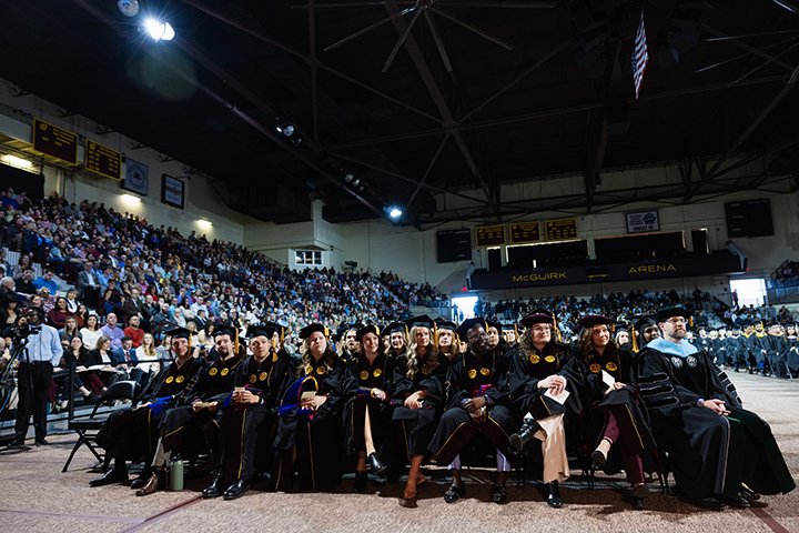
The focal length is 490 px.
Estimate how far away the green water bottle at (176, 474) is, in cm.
415.2
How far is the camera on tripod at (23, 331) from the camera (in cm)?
585.2
